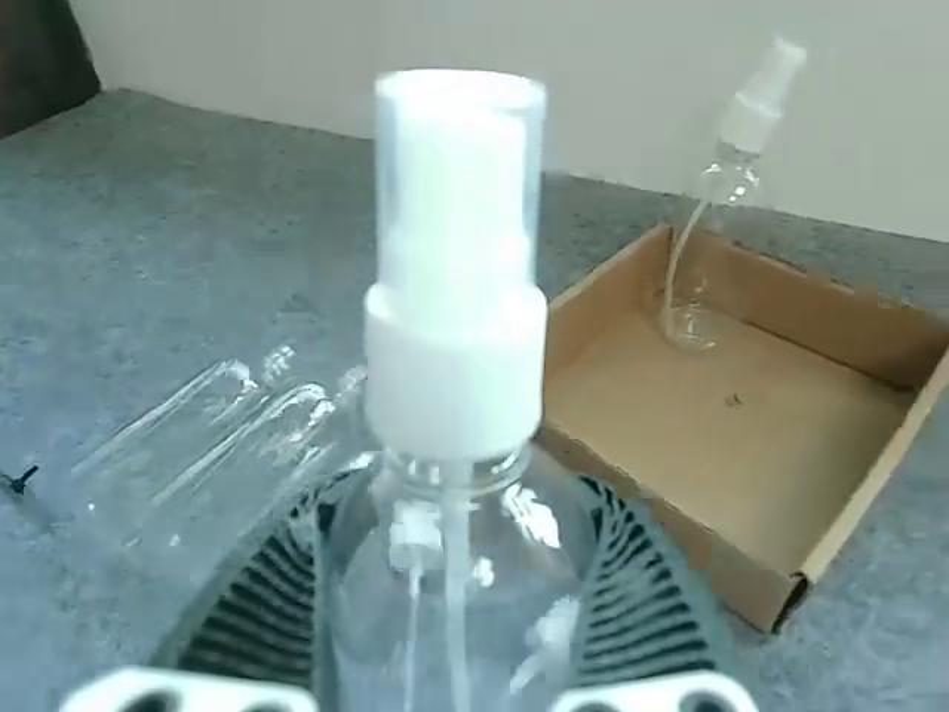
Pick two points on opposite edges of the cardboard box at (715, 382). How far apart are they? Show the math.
True span ~ 15.4 cm
Endpoints: (574, 286), (877, 493)
Apparent span = sqrt((877 - 574)**2 + (493 - 286)**2) = 367 px
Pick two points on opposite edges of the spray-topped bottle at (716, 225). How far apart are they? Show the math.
True span ~ 13.7 cm
Endpoints: (685, 347), (757, 69)
Apparent span = sqrt((757 - 685)**2 + (347 - 69)**2) = 287 px
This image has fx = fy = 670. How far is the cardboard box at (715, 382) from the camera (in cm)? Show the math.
Depth = focal length * true span / apparent span = 670 * 15.4 / 367 = 28.1 cm
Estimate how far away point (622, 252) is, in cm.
34.5
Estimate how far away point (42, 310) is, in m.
0.410
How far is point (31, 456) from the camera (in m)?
0.323
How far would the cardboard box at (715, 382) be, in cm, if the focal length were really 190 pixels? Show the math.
Depth = focal length * true span / apparent span = 190 * 15.4 / 367 = 8.0 cm
